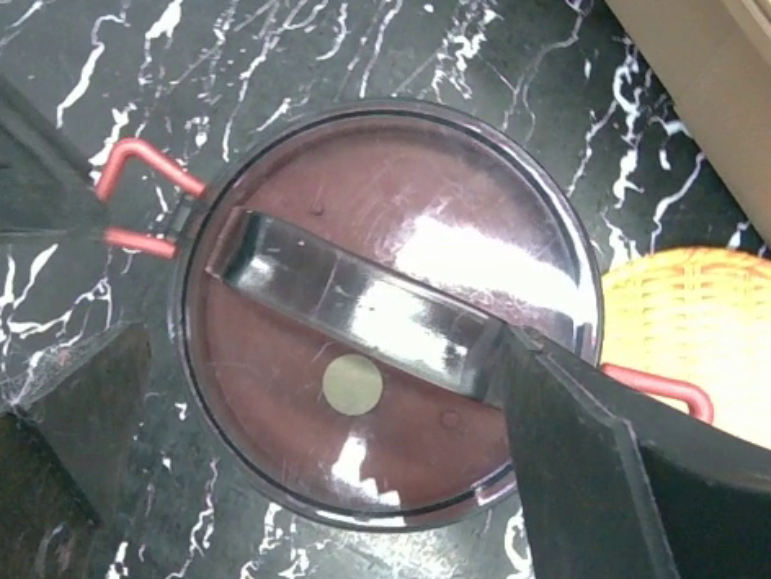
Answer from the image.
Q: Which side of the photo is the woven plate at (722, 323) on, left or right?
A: right
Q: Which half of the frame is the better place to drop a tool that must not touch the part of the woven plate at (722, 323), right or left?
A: left
